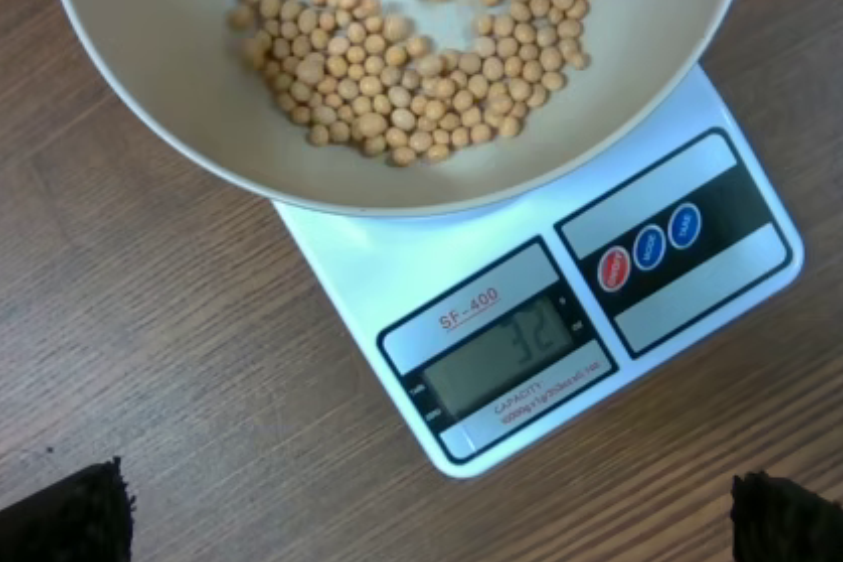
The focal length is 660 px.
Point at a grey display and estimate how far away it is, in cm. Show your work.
Position in the image: (524, 341)
Edge pixels: (438, 396), (560, 318)
Span in the image = √((560 - 438)² + (396 - 318)²) = 145 px
True span ≈ 5.1 cm
Depth = focal length · true span / span in the image = 660 · 5.1 / 145 = 23.2 cm
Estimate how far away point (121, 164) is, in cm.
25.6
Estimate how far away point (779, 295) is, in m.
0.246
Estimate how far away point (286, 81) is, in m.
0.207
